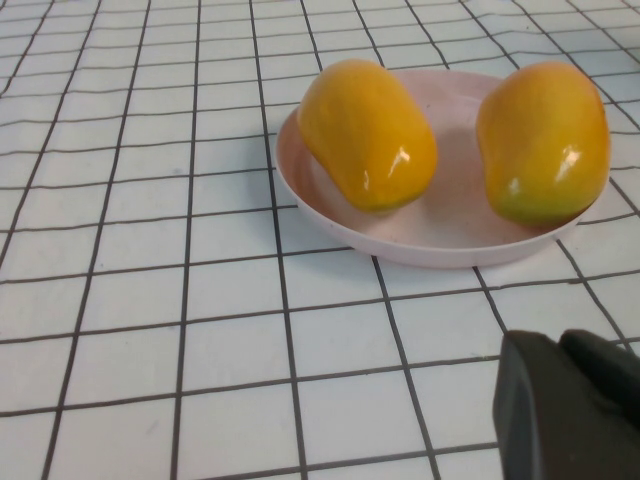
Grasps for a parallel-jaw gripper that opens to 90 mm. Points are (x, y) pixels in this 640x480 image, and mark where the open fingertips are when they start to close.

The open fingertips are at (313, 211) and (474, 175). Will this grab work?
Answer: No

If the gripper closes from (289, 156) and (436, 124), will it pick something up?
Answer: Yes

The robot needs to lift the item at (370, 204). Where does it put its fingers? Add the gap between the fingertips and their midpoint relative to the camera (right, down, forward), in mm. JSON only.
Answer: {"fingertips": [[301, 164], [432, 124]], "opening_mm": 82, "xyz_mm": [29, -58, 334]}

